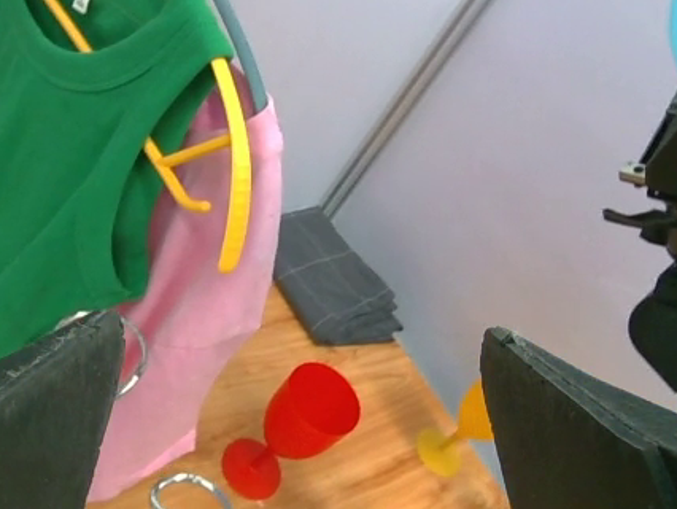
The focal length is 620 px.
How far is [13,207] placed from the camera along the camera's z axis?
0.428m

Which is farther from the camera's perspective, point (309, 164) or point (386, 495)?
point (309, 164)

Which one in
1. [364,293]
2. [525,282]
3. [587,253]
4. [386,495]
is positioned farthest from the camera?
[364,293]

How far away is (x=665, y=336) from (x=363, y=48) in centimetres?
60.8

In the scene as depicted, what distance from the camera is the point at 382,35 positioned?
0.896 meters

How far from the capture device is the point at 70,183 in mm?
384

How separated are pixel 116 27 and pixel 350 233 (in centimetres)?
78.6

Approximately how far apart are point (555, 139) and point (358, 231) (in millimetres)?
382

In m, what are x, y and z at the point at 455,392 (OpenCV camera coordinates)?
(0.183, 0.217, 0.993)

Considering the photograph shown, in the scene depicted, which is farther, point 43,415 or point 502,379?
point 502,379

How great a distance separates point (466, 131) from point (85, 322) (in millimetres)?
893

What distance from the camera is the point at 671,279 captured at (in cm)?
43.5

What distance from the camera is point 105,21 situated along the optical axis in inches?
14.81

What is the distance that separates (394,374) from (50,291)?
64.0cm

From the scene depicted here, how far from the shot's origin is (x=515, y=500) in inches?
4.90

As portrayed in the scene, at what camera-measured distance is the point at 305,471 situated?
0.747 meters

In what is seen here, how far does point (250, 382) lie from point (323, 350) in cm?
14.7

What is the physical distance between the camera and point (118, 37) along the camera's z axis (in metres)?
0.369

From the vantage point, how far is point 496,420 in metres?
0.136

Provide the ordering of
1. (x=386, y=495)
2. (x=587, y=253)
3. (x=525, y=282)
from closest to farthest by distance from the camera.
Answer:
(x=386, y=495), (x=587, y=253), (x=525, y=282)

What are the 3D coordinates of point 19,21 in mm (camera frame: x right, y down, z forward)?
(-215, -157, 402)

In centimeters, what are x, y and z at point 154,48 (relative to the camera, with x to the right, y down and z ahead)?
(-9.6, -10.8, 31.9)

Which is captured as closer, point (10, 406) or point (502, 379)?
point (10, 406)
